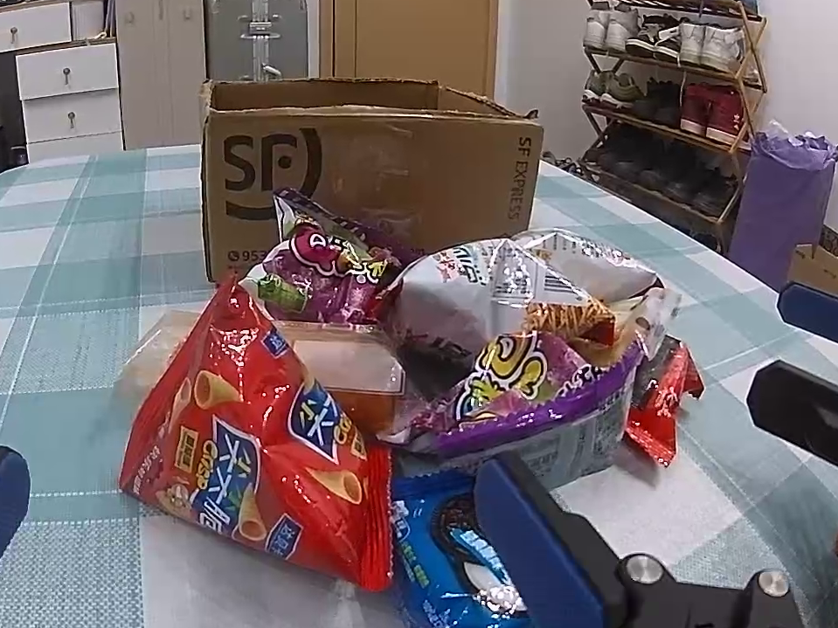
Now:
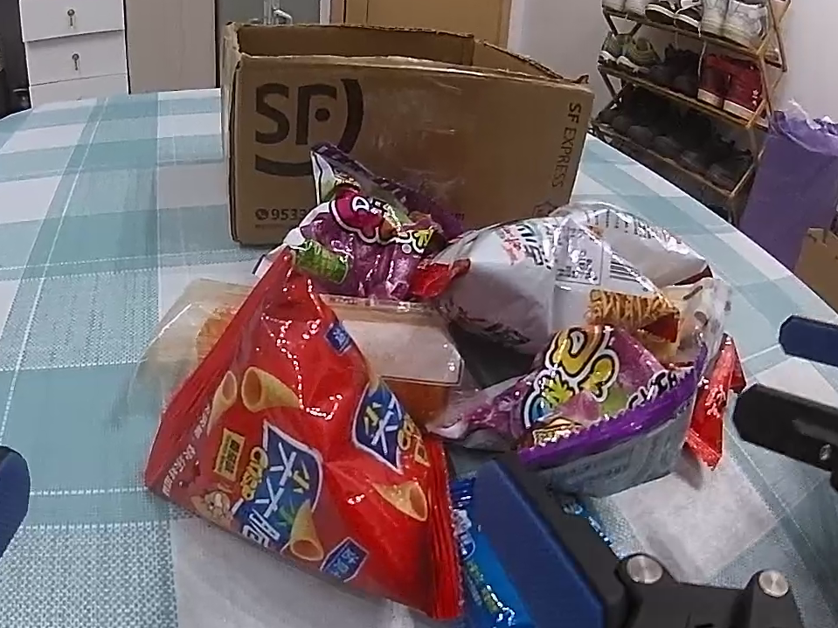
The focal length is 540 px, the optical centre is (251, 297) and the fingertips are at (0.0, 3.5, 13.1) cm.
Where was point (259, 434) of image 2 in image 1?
[210, 429]
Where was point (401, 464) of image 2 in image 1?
[337, 455]
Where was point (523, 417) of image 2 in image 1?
[455, 414]
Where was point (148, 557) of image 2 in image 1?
[119, 548]
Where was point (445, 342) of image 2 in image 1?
[387, 356]
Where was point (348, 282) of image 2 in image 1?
[307, 311]
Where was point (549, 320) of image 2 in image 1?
[487, 333]
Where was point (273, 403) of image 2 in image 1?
[219, 399]
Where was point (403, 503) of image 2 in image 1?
[337, 487]
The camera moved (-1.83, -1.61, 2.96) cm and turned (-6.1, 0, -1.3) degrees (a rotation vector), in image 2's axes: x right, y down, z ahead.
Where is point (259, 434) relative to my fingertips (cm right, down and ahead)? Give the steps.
In image 1: (210, 429)
Lens distortion: small
Corrected for the turn = (210, 429) rotated by (6.1, 0, 1.3) degrees = (209, 368)
Disparity in y = 368 - 434 = -66 px
Pixels from centre = 368 - 297 = 71 px
Depth = (focal length × move down - pixels from centre × move ahead) / disparity = (540 × (-1.61) - 71 × 2.96) / (-66) = (-869.4 - 210.16) / (-66) = -1079.56 / (-66) = 16.4 cm
Right of the camera ≈ 0.3 cm
Down from the camera ≈ 4.3 cm
From the fingertips = (right, down, depth) - fingertips = (0.3, 4.3, 16.4) - (0.0, 3.5, 13.1) = (0.3, 0.8, 3.3) cm
Would the fingertips close on that exact spot? no
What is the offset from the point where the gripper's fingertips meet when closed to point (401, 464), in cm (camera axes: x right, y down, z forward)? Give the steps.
In image 1: (337, 455)
Lens distortion: too large to triangulate
Depth ≈ 16.4 cm
Right of the camera ≈ 4.8 cm
Down from the camera ≈ 5.4 cm
From the fingertips = (right, down, depth) - fingertips = (4.8, 5.4, 16.4) - (0.0, 3.5, 13.1) = (4.8, 1.9, 3.3) cm
Would the fingertips close on that exact spot? no
